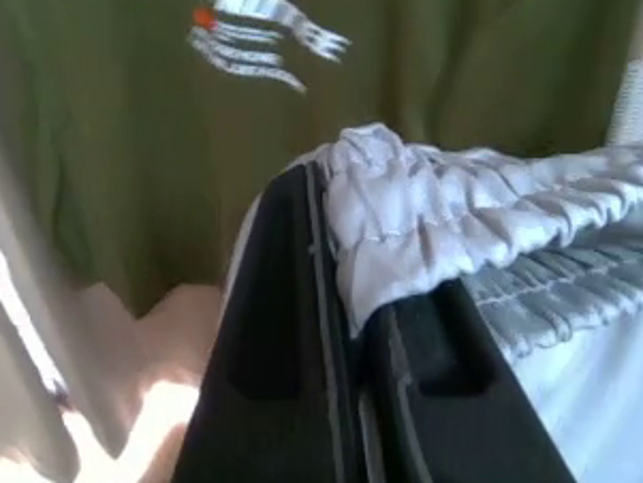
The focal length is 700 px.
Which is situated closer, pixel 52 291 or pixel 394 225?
pixel 394 225

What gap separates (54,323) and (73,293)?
0.040 metres

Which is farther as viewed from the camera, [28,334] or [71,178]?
[28,334]

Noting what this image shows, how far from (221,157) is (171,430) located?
0.658 m

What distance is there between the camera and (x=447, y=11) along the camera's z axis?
0.340 m

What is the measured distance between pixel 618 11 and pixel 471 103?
0.258 feet

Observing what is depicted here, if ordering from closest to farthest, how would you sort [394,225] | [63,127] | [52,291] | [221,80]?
1. [394,225]
2. [221,80]
3. [63,127]
4. [52,291]

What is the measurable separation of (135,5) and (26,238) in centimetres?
30.4

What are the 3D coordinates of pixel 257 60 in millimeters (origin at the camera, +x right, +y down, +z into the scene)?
(-40, -110, 421)

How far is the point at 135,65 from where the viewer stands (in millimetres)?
466

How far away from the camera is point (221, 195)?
1.755ft

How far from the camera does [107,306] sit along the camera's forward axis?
2.646ft

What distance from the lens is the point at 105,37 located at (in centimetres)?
45.4

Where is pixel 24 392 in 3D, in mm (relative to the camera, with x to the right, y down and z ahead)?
(-345, 173, 796)

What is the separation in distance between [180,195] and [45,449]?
0.517 metres

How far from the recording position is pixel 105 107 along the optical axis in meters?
0.494

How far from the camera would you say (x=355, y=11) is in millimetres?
365

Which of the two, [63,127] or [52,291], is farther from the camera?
[52,291]

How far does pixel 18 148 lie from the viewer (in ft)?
1.922

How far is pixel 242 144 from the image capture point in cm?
47.6

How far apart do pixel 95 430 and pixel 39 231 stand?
14.55 inches

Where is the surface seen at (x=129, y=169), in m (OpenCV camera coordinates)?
(-0.151, -0.056, 0.537)

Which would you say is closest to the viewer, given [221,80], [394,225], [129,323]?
[394,225]
